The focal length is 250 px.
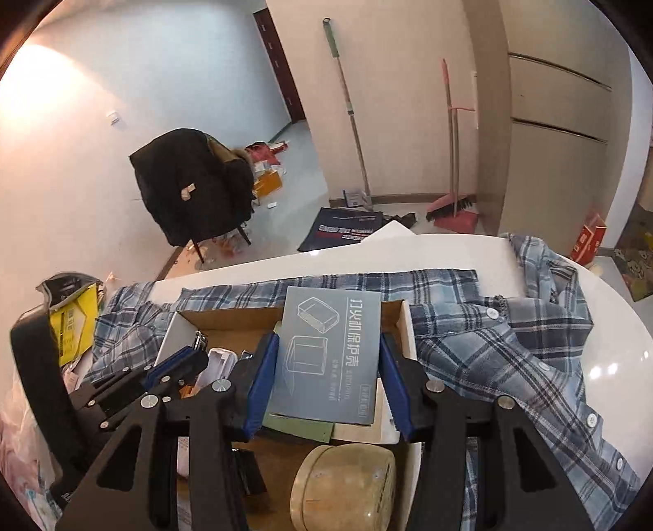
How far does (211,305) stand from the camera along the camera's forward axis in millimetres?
291

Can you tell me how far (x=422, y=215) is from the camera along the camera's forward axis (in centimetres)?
136.4

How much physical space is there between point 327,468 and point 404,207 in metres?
1.511

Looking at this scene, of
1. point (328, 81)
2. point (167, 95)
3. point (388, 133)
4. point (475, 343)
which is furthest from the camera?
point (167, 95)

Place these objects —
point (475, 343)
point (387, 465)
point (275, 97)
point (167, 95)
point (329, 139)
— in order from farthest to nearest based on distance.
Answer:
point (275, 97)
point (167, 95)
point (329, 139)
point (475, 343)
point (387, 465)

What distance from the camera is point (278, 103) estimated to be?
3327mm

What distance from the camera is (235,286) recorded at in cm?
31.3

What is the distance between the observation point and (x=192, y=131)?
102.5cm

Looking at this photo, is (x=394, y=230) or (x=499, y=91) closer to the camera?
(x=499, y=91)

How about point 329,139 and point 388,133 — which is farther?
point 329,139

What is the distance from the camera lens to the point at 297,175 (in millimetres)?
2225

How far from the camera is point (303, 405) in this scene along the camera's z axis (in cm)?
9.8

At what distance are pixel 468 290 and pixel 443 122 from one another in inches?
48.77

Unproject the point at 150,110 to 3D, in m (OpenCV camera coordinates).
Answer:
(-1.414, -1.267, 1.367)

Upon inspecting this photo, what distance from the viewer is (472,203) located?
1.332 metres

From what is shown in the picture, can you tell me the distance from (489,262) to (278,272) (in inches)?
10.01

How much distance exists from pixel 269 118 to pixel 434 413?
3849mm

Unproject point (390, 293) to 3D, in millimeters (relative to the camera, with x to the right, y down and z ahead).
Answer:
(65, 28, 248)

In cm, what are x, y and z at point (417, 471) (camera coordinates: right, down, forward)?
(5.4, 12.0, 10.3)

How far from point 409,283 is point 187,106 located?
253.8 centimetres

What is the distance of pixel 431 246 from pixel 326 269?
0.129 meters

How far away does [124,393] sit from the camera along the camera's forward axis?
0.130 m

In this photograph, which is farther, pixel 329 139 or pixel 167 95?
pixel 167 95
